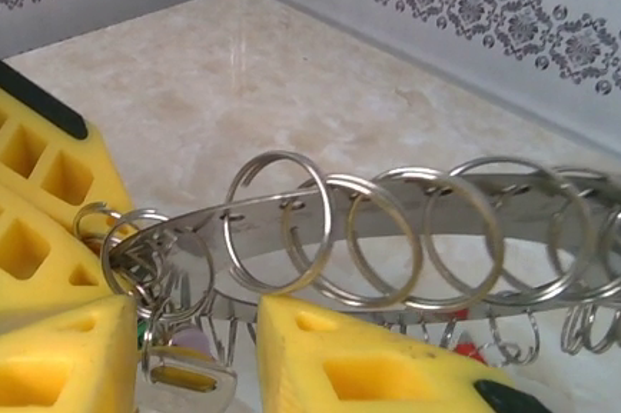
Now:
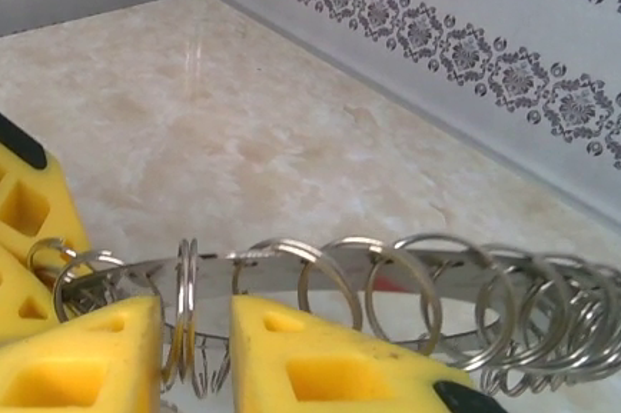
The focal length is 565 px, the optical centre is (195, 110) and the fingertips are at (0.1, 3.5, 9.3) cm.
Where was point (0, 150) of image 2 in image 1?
[40, 122]
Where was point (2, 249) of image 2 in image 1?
[48, 218]
